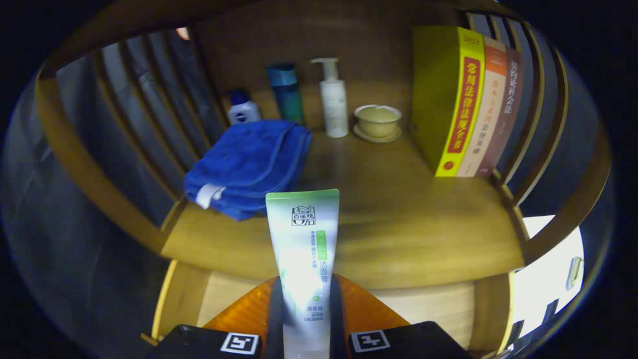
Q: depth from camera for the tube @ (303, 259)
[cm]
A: Depth: 11.5 centimeters.
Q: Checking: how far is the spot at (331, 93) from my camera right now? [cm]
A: Approximately 38.3 centimeters.
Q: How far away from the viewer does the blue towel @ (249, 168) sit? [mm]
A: It's roughly 299 millimeters from the lens.
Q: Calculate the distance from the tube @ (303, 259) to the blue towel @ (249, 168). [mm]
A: I get 218 millimeters.
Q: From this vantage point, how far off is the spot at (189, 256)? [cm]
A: I'd say 26.4 centimeters.
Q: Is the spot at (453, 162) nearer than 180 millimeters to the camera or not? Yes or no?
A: No
